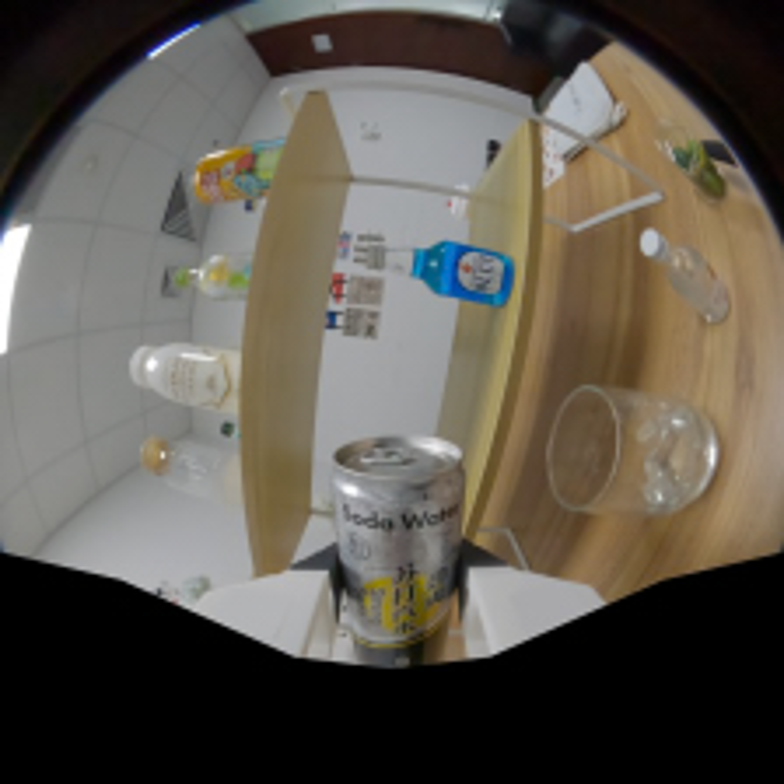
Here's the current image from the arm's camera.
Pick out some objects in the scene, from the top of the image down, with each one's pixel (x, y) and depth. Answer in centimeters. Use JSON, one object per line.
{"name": "blue bottle", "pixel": [446, 267], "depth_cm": 18.3}
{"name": "small clear glass bottle", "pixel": [222, 278], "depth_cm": 18.8}
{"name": "wooden shelf", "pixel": [285, 313], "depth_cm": 21.9}
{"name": "wooden shelf", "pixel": [488, 358], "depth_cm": 22.4}
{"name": "white bottle", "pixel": [187, 372], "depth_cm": 19.8}
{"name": "small clear glass bottle", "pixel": [201, 470], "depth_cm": 22.8}

